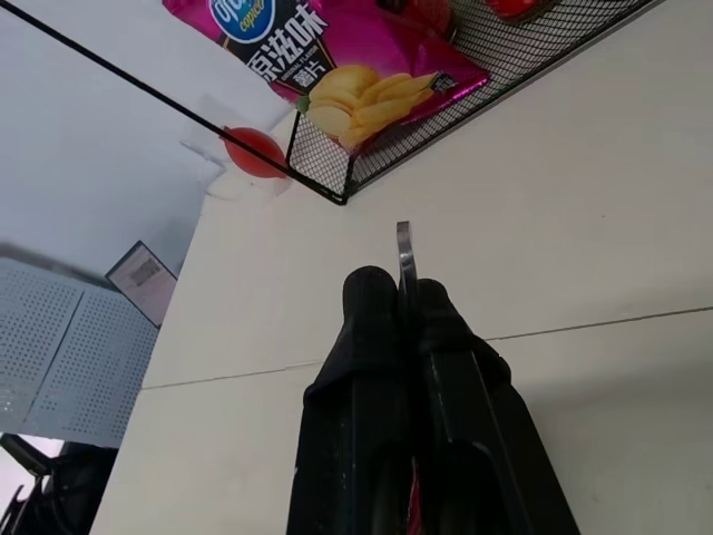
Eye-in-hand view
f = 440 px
distance from the point at 544,322 to the point at 554,173 (cm): 8.2
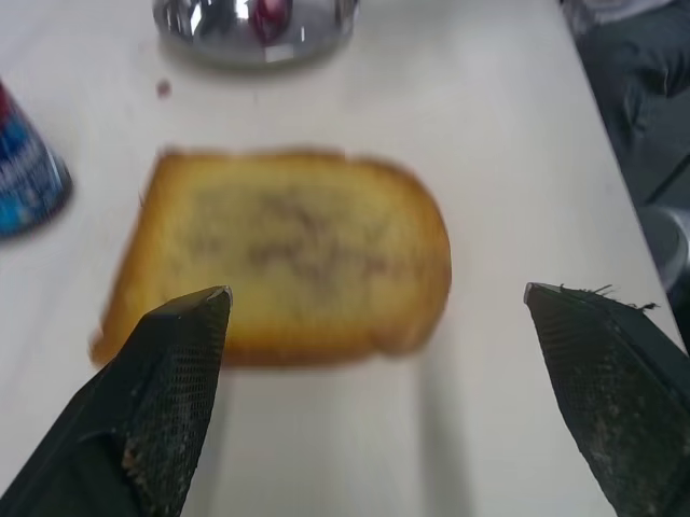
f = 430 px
distance from the point at 199,252 to the point at 551,323 (cm): 13.5
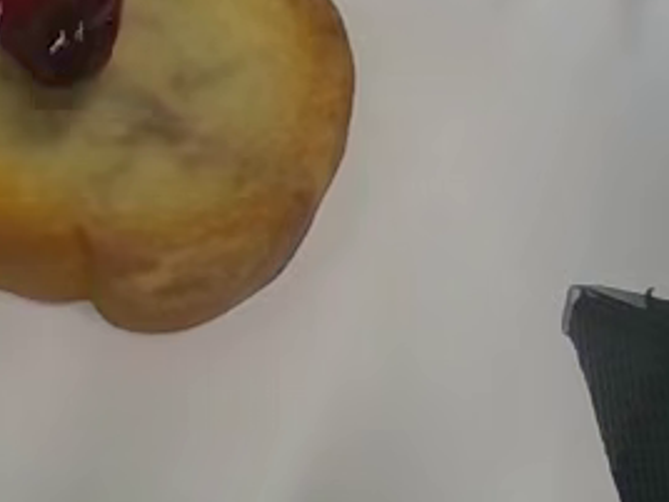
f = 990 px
distance from the point at 230,28 to the point at 385,293 (cm): 6.2
